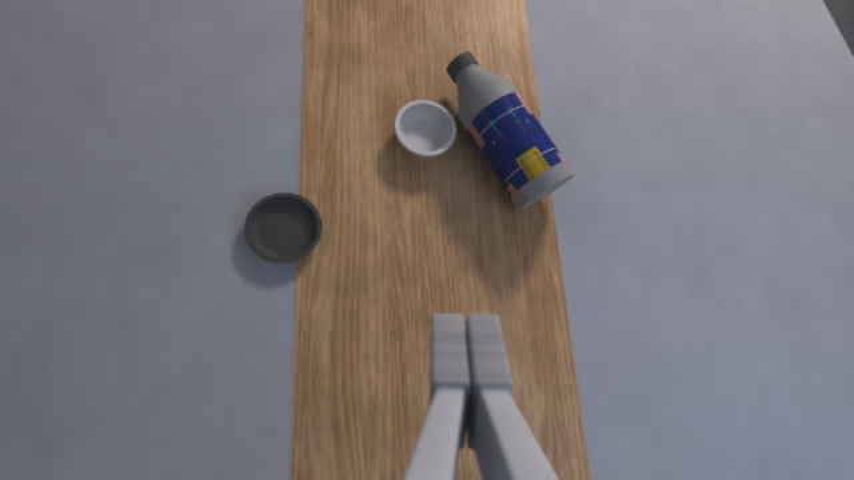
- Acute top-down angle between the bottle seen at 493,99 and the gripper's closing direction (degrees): 57 degrees
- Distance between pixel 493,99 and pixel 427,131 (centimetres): 7.5 centimetres
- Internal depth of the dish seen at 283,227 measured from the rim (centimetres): 0.8 centimetres
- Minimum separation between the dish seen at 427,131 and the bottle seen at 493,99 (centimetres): 0.6 centimetres
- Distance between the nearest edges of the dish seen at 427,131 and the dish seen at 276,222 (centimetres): 10.2 centimetres
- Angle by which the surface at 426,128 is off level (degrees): 1 degree
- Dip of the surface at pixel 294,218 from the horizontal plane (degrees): 0 degrees
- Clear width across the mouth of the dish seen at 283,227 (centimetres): 5.8 centimetres
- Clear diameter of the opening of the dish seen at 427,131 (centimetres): 5.3 centimetres
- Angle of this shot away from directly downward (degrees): 19 degrees
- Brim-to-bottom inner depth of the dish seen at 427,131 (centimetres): 1.7 centimetres
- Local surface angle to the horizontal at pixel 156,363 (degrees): 0 degrees
